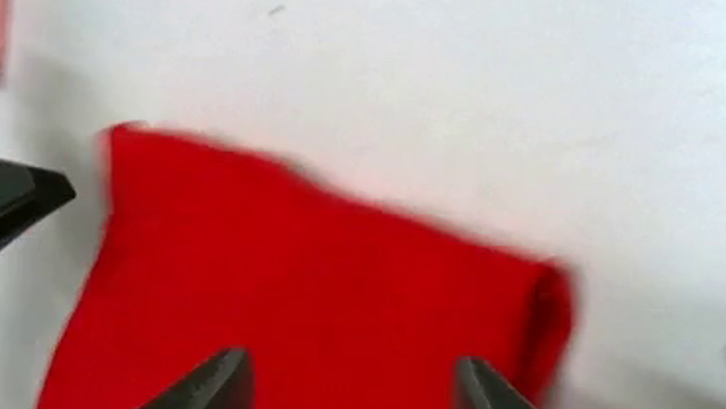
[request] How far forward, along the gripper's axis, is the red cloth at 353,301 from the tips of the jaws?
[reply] 7.7 centimetres
